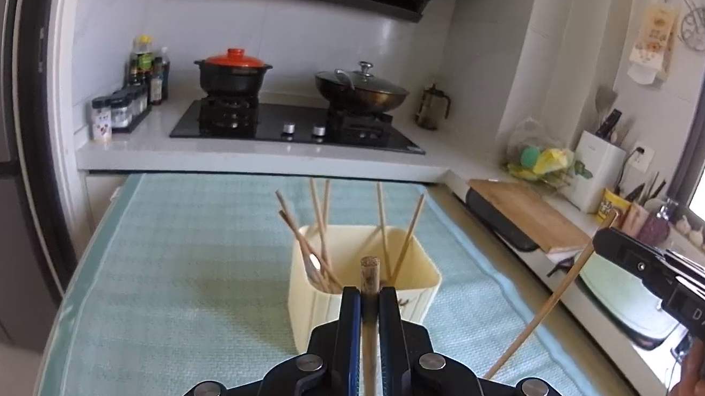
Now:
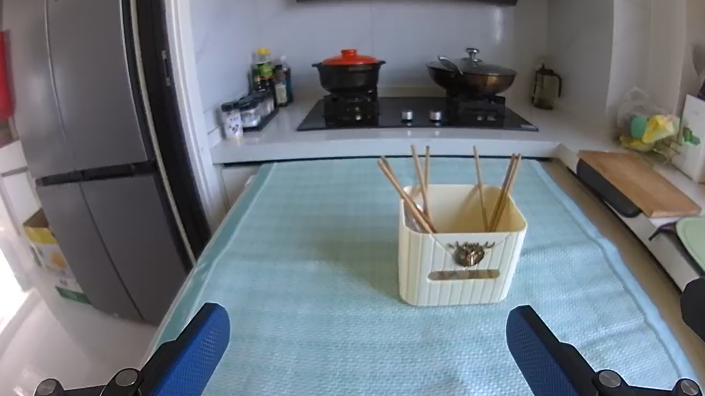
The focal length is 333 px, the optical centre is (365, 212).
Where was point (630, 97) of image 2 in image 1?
[523, 127]
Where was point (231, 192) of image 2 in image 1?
[95, 205]
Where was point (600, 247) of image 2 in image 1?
[497, 283]
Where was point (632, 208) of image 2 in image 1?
[528, 243]
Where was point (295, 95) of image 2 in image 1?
[170, 92]
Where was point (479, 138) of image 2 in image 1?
[363, 160]
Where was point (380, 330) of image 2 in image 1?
hidden
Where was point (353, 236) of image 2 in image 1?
[234, 274]
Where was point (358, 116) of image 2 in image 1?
[235, 123]
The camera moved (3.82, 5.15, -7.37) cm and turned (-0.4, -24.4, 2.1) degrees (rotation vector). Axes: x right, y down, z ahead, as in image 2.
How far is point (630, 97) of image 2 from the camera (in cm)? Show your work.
Same point in image 1: (523, 127)
Lens distortion: too large to triangulate
Depth ≈ 79.1 cm
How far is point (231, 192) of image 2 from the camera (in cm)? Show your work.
Same point in image 1: (95, 205)
Lens distortion: too large to triangulate
Depth ≈ 96.4 cm
